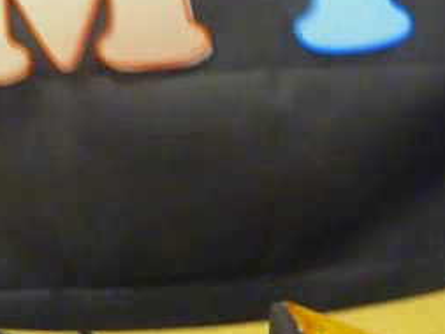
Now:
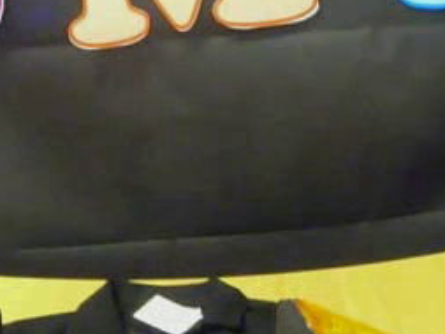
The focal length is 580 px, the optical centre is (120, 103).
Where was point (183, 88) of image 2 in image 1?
[67, 130]
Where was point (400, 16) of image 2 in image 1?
[299, 59]
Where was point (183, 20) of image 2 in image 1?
[66, 58]
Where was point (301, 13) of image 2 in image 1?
[192, 54]
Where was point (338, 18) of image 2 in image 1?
[232, 60]
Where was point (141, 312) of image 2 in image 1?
out of view
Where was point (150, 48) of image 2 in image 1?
[32, 87]
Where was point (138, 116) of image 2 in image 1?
[14, 158]
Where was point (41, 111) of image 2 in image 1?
out of view
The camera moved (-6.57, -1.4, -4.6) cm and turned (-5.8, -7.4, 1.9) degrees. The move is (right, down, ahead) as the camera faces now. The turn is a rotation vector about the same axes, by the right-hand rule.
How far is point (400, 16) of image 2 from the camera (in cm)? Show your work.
In image 1: (299, 59)
Lens distortion: too large to triangulate
Estimated depth ≈ 73.7 cm
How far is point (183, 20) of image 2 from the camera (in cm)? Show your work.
In image 1: (66, 58)
Lens distortion: too large to triangulate
Estimated depth ≈ 78.9 cm
